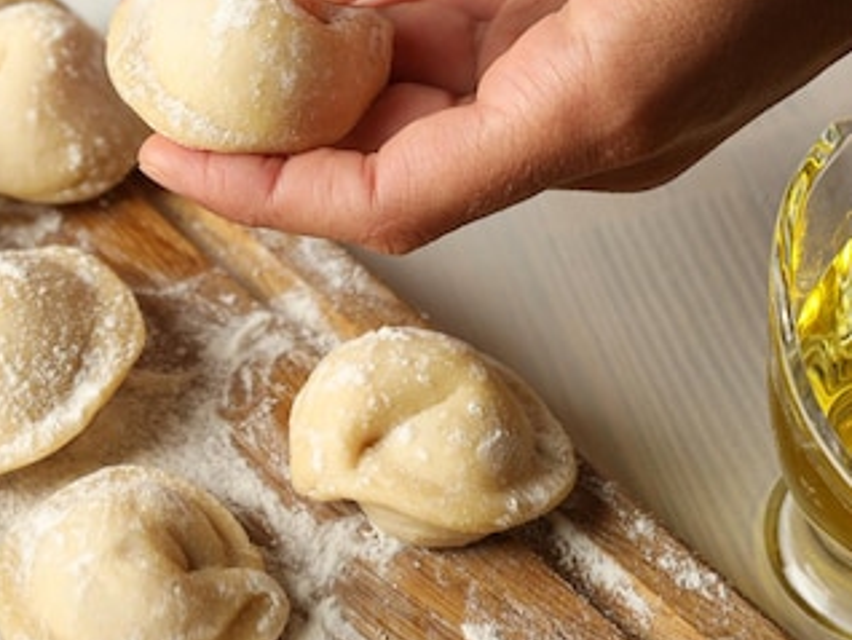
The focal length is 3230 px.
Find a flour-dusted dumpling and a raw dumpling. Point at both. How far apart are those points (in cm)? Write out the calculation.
Flour-dusted dumpling: pixel (135, 590), depth ≈ 50.0 cm
Raw dumpling: pixel (427, 437), depth ≈ 51.8 cm
Gap across the image ≈ 5.0 cm
Depth gap = 51.8 − 50.0 = 1.8 cm
Total distance = √(gap across the image² + depth gap²) = √(5.0² + 1.8²) = 5.3 cm
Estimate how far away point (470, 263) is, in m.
0.59
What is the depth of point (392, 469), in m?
0.52
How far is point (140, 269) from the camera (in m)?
0.56
